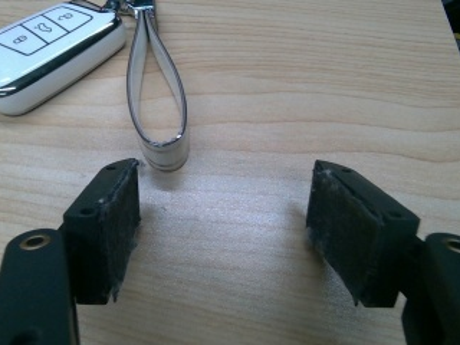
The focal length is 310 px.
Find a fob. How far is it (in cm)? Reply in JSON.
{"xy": [28, 61], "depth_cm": 12.3}
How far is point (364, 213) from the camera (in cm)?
6.8
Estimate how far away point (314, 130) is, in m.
0.127
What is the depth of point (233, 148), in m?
0.123
